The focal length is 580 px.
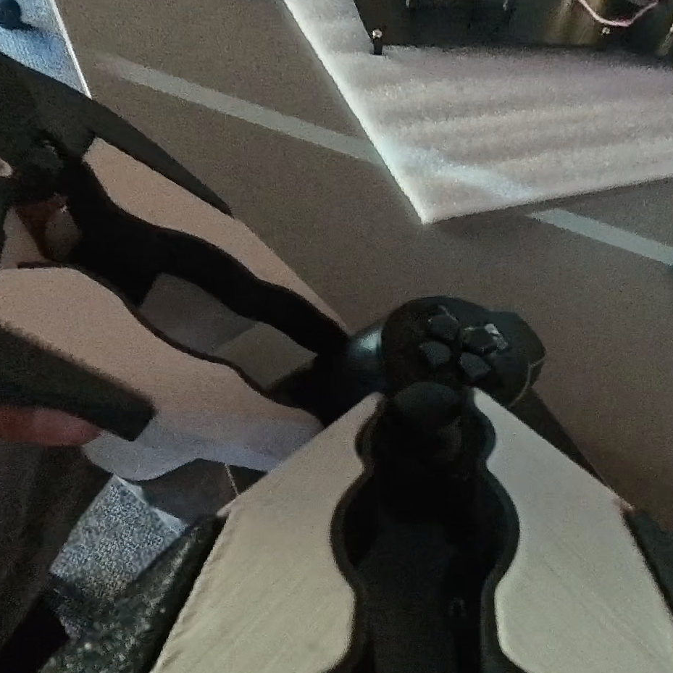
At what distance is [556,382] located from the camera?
0.226m

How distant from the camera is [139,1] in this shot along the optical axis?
0.388 m

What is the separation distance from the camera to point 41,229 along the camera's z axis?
7.38 inches

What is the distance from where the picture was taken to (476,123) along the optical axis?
32.9cm

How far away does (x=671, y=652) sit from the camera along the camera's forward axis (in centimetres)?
5.9

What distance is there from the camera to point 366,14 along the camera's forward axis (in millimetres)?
374

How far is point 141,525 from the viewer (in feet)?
3.022

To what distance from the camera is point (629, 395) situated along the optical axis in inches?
8.74

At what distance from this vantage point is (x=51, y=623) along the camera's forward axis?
435 mm

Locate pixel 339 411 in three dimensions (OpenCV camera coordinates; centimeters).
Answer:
(0.3, 2.5, 17.5)
